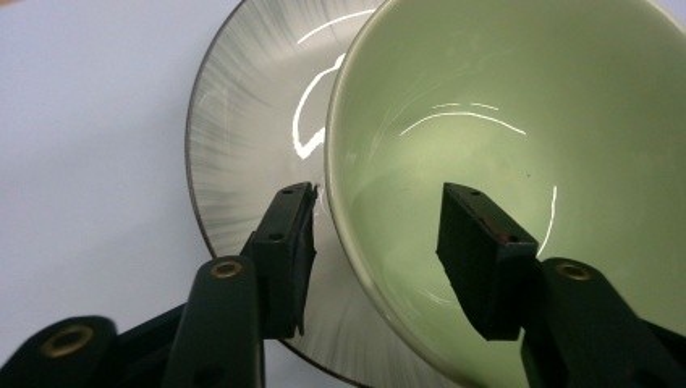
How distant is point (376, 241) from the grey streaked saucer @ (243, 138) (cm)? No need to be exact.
approximately 7 cm

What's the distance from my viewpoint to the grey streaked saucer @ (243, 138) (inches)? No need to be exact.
approximately 5 in

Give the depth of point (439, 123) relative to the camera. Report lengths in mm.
approximately 152 mm

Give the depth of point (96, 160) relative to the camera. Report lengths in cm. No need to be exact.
approximately 14 cm

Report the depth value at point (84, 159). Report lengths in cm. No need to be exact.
approximately 14 cm

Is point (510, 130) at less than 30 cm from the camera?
yes

